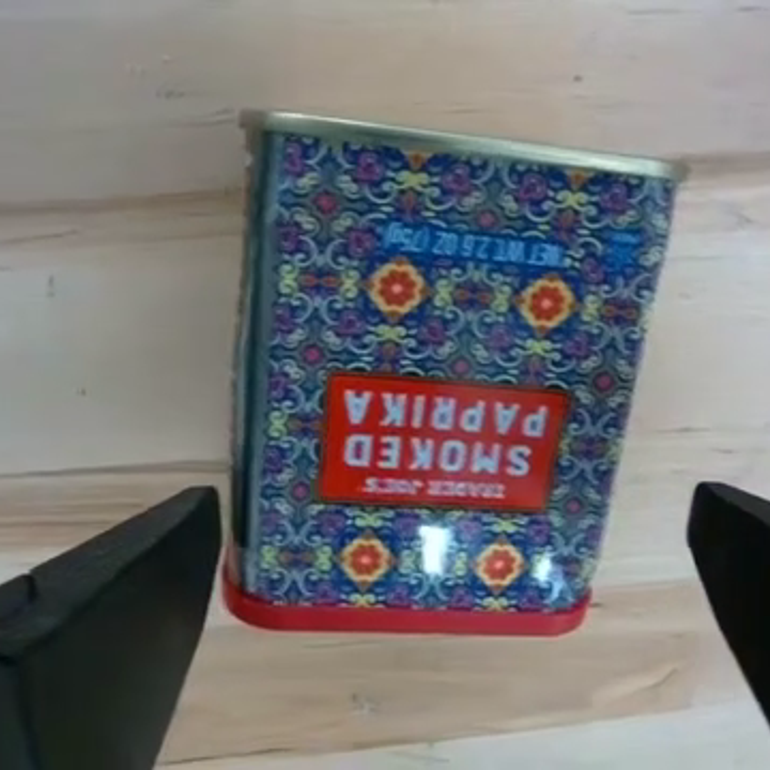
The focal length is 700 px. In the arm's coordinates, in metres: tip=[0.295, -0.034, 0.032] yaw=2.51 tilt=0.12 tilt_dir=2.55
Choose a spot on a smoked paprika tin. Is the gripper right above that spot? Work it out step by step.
Smoked paprika tin: at (441, 373)
Spot straight below the gripper: (447, 488)
Error right in the image ≈ -0.001 m
Error up in the image ≈ 0.020 m
Image right, in the arm's axes = (cos(yaw), sin(yaw)) = (cos(2.51), sin(2.51)) = (-0.807, 0.590)
Image up, in the arm's axes = (-sin(yaw), cos(yaw)) = (-0.590, -0.807)
Move = error right × image right + error up × image up = -0.001 × (-0.807, 0.590) + 0.020 × (-0.590, -0.807) = (-0.011, -0.017) m
Goal = tip + move = (0.295, -0.034) + (-0.011, -0.017) = (0.284, -0.051) m
Distance to move = √((-0.011)² + (-0.017)²) = 0.02025 m
Lined up (within 0.02 m)? 0.02025 ≥ 0.02, so no
